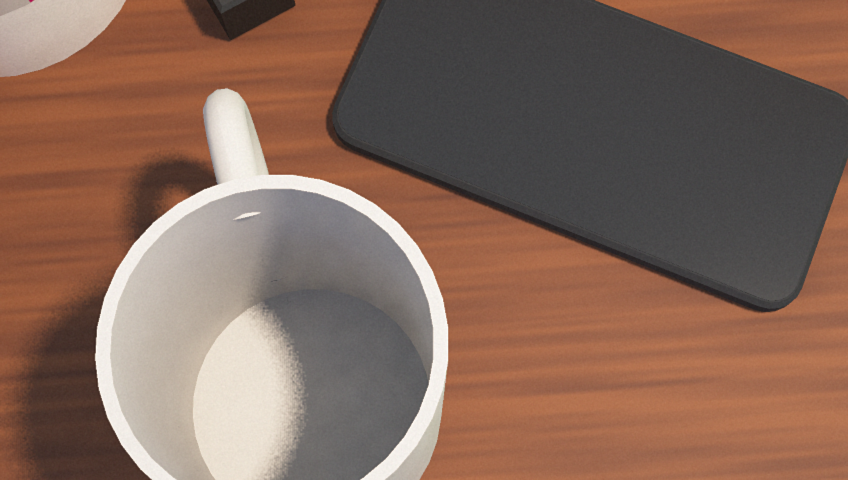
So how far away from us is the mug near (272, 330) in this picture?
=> Maybe 381 mm.
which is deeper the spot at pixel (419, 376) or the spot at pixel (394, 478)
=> The spot at pixel (419, 376), I'd say.
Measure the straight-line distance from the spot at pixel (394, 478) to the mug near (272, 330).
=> That's roughly 105 mm.
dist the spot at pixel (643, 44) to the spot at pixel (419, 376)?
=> roughly 120 mm
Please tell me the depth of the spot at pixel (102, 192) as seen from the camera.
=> About 395 mm from the camera.
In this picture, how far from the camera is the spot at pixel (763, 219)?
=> About 385 mm from the camera.
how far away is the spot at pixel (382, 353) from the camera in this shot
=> 380 mm from the camera.
